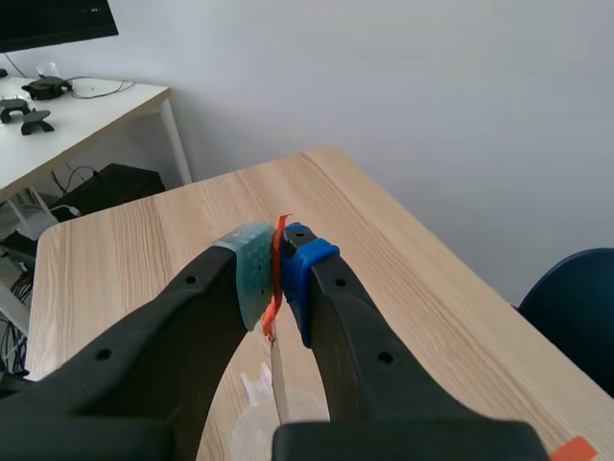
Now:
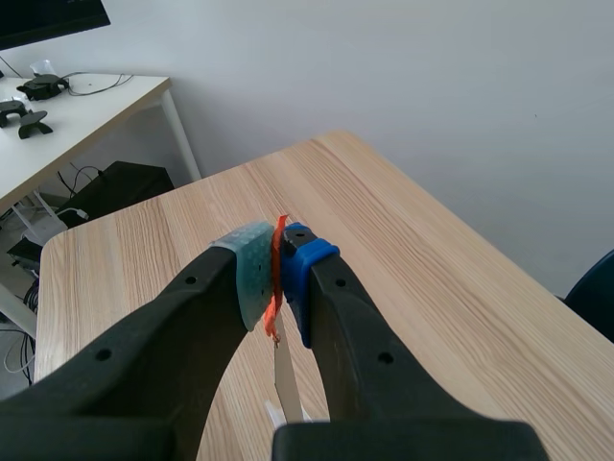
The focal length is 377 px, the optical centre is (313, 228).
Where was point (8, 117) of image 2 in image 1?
[10, 114]
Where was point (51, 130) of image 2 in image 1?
[52, 128]
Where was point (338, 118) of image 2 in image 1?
[327, 135]
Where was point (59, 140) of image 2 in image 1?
[60, 139]
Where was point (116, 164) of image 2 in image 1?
[111, 166]
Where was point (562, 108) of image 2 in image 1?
[531, 138]
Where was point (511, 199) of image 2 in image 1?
[485, 220]
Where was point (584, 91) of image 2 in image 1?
[550, 125]
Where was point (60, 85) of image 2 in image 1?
[64, 88]
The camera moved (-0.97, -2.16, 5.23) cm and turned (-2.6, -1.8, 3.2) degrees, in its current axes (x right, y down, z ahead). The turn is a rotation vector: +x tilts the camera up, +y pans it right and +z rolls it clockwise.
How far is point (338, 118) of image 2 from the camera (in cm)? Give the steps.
Same point in image 1: (327, 135)
Lens distortion: small
Without the rotation = (327, 135) rotated by (2.6, 1.8, -3.2) degrees = (333, 116)
Parallax in x = 333 − 338 = -5 px, too small to triangulate
Depth ≈ 104.4 cm
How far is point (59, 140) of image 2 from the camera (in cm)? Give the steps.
Same point in image 1: (60, 139)
Lens distortion: small
Without the rotation = (60, 139) rotated by (2.6, 1.8, -3.2) degrees = (69, 137)
Parallax in x = 69 − 59 = 10 px
Pixels from centre = 69 − 313 = -244 px
Depth = (focal length × move right − pixels from centre × move ahead) ÷ parallax = (377 × (-0.97) − (-244) × 5.23) ÷ 10 = (-365.69 − (-1276.12)) ÷ 10 = 910.43 ÷ 10 = 91.0 cm
